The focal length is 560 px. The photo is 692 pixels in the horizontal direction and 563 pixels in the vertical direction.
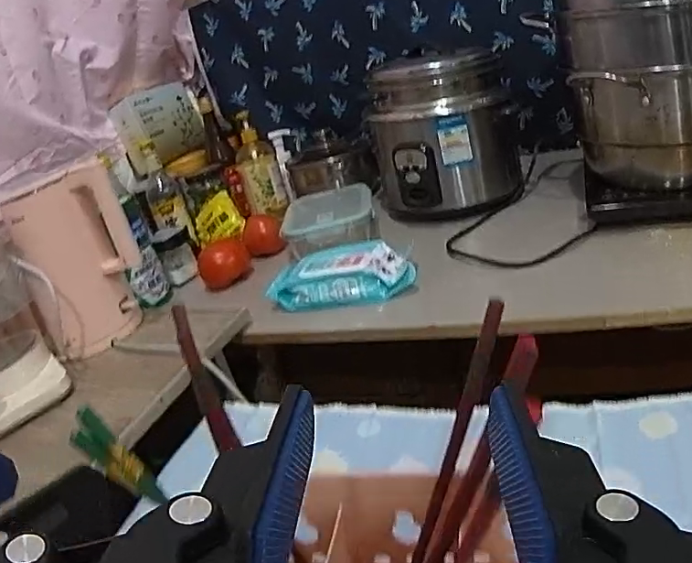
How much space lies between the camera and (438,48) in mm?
1048

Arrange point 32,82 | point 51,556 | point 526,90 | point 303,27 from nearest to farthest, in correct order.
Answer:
point 51,556, point 32,82, point 526,90, point 303,27

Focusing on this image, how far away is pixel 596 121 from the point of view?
0.702m

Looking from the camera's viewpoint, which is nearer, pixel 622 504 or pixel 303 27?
pixel 622 504

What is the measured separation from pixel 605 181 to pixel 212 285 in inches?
24.57

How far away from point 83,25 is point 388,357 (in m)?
0.857

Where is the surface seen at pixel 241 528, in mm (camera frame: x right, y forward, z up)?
(-16, 80, -37)

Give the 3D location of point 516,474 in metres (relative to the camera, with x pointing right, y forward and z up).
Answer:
(0.030, 0.094, -0.035)

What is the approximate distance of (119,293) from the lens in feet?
2.473

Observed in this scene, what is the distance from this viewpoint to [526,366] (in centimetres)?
22.9

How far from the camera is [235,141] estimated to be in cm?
116.6

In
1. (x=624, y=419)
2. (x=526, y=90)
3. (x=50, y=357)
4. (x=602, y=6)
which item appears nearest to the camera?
(x=624, y=419)

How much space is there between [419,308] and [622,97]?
1.256 feet

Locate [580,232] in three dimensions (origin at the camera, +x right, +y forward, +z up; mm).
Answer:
(326, 740, 66)

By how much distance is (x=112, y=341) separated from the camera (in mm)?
740

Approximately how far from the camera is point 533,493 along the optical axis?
0.084 m

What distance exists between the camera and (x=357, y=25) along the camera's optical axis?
3.563ft

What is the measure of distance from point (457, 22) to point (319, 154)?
14.95 inches

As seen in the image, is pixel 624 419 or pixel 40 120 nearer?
pixel 624 419

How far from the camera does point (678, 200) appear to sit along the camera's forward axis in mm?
659

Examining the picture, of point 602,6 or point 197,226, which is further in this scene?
point 197,226

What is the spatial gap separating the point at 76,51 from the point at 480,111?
77.1cm

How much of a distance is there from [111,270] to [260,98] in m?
0.690
